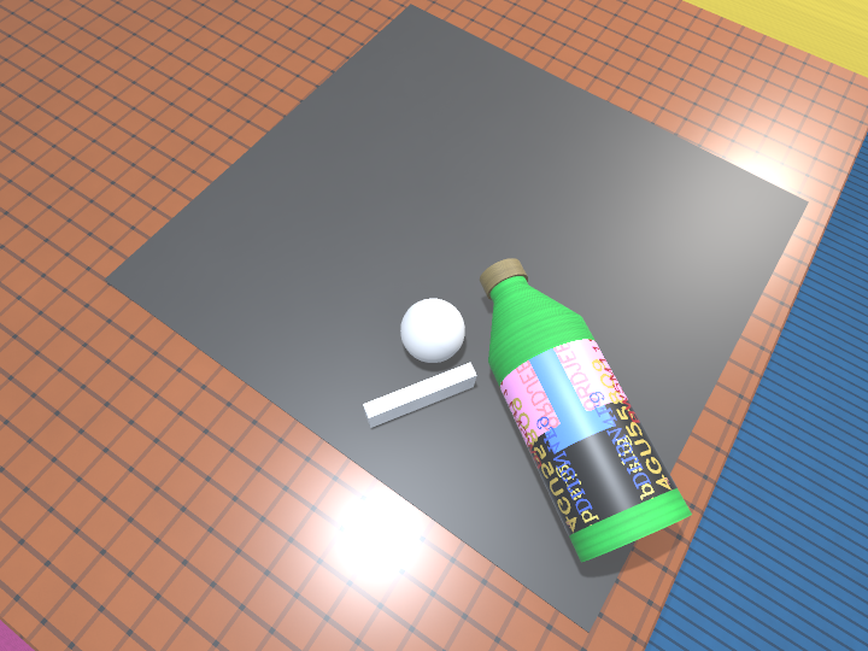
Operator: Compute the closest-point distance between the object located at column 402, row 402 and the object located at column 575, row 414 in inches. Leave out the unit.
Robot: 0.4
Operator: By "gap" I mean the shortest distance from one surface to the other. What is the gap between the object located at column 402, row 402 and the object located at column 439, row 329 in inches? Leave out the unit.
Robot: 0.4
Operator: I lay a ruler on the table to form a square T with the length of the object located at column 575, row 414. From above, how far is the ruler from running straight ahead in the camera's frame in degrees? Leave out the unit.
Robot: 68
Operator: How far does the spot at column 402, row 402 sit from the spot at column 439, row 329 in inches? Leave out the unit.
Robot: 2.0
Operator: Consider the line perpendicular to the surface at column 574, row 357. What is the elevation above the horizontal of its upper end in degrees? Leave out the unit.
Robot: 82
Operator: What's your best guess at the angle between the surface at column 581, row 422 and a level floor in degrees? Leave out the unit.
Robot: 16
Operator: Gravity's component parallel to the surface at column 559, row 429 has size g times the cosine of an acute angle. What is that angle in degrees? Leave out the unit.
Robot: 52
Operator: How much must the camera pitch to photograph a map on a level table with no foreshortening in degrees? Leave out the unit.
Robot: 26
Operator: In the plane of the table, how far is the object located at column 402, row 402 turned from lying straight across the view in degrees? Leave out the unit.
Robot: 23
